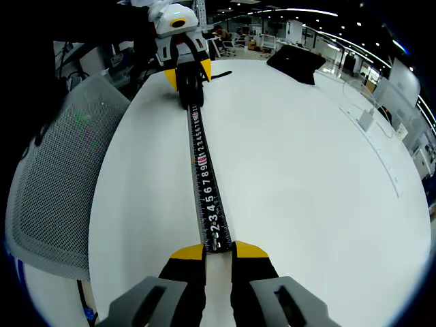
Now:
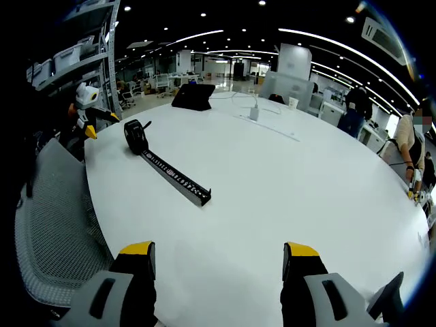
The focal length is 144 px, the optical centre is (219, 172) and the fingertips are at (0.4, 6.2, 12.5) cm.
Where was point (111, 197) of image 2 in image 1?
[123, 159]
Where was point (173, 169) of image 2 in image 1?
[206, 149]
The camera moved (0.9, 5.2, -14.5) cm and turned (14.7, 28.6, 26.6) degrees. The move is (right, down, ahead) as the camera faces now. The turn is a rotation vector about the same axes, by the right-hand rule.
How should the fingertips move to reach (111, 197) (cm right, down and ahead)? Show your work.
In image 1: (123, 159)
Lens distortion: noticeable, but triangulation still works here
Corrected for the turn = (123, 159) rotated by (-14.7, -28.6, -26.6) degrees = (-48, 313)
Shift in x = -48 - 111 = -159 px
Pixels from centre = -48 - 219 = -267 px
Depth = (focal length · move right - pixels from centre · move ahead) / shift = (144 · 0.9 - (-267) · (-14.5)) / (-159) = (129.6 - 3871.5) / (-159) = -3741.9 / (-159) = 23.5 cm
Right of the camera ≈ -22.6 cm
Down from the camera ≈ 5.2 cm
From the fingertips = (right, down, depth) - fingertips = (-22.6, 5.2, 23.5) - (0.4, 6.2, 12.5) = (-23.0, -1.0, 11.0) cm
Between the fingers? no
